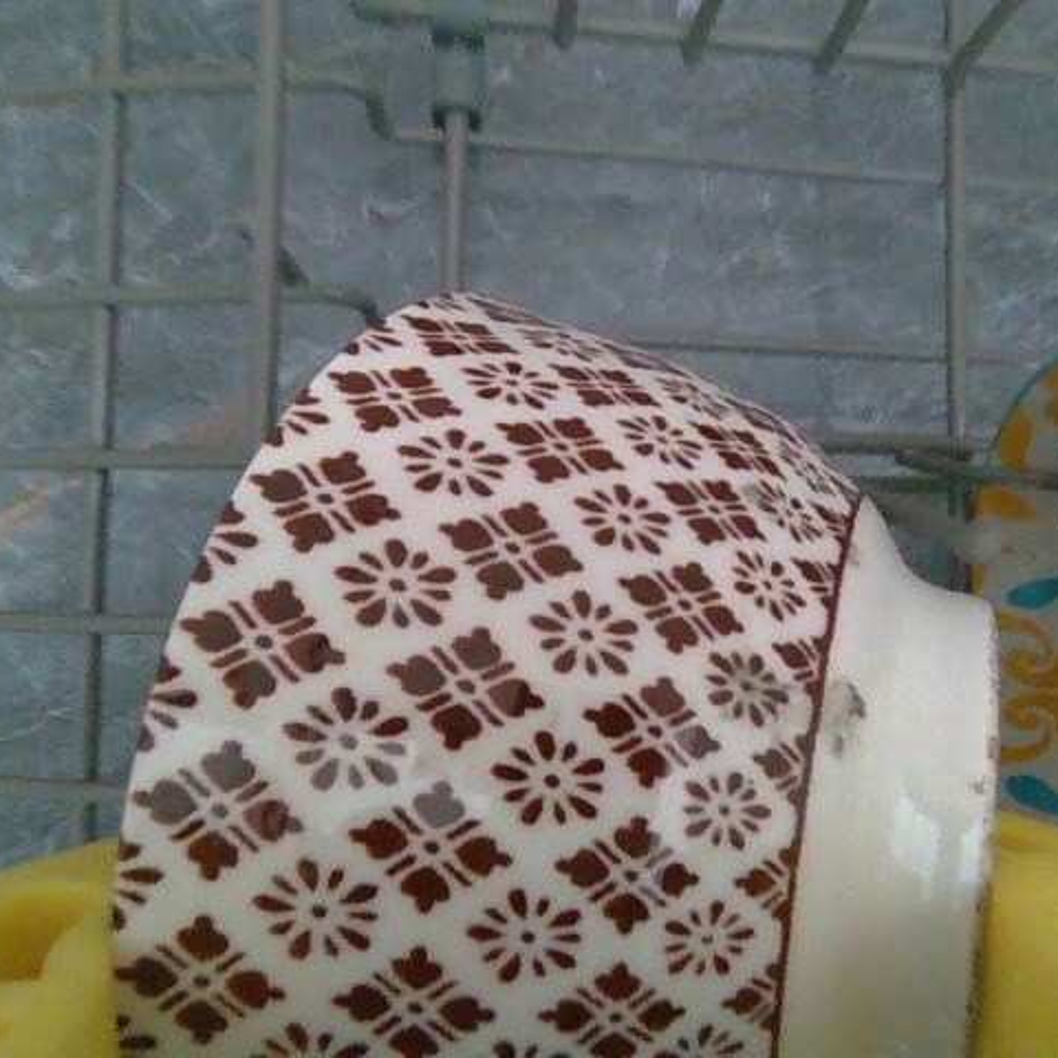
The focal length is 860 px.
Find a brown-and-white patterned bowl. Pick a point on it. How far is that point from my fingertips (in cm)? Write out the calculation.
Where the fingertips would meet: pixel (589, 845), depth: about 9.3 cm
Brown-and-white patterned bowl: pixel (569, 728), depth: about 6.4 cm
Ahead = object depth - fingertip depth = 6.4 - 9.3 = -2.9 cm
Right of the fingertips: about -0.2 cm
Down from the fingertips: about -2.0 cm
Straight-line distance = sqrt(ahead^2 + right^2 + down^2) = sqrt((-2.9)^2 + (-0.2)^2 + (-2.0)^2) = 3.5 cm
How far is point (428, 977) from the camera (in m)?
0.062
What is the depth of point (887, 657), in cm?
7.6
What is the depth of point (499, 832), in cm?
6.3
